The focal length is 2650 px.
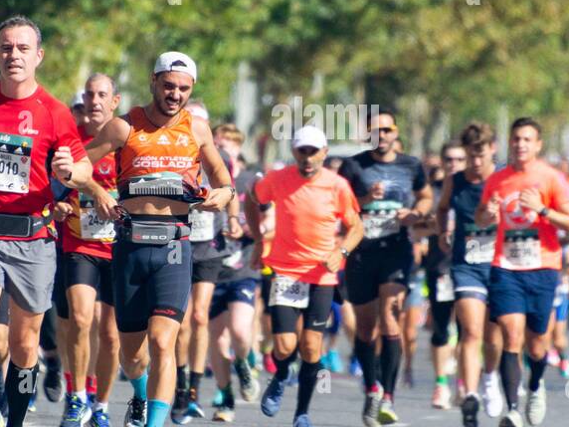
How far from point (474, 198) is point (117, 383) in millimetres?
3732

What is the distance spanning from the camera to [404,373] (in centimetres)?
2073

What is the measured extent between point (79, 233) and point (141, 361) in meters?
1.10

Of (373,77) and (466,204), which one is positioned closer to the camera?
(466,204)

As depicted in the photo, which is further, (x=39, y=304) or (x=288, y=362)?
(x=288, y=362)

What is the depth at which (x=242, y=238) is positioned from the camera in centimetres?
1754

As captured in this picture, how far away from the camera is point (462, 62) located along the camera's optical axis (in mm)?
48635

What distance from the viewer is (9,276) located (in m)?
11.4

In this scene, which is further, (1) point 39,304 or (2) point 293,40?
(2) point 293,40

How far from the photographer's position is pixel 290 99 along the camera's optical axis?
4551 centimetres

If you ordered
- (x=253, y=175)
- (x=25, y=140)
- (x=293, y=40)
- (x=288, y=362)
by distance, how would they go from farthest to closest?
(x=293, y=40)
(x=253, y=175)
(x=288, y=362)
(x=25, y=140)

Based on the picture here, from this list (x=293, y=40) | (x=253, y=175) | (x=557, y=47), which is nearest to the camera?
(x=253, y=175)

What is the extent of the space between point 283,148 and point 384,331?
131 feet

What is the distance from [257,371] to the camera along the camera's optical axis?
2050 centimetres

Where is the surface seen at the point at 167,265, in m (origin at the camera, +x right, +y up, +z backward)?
(-0.52, -0.23, -11.81)

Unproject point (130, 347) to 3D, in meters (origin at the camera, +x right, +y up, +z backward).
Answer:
(-0.70, -0.61, -12.09)

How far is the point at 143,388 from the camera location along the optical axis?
12903 mm

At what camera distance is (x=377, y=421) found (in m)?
15.7

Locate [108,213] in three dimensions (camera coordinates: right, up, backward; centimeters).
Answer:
(-77, 0, -1158)

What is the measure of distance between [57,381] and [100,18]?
43.2 feet

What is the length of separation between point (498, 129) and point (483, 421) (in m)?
61.8

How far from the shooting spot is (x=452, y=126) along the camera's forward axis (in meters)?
70.7

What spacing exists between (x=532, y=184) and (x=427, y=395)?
14.1 feet
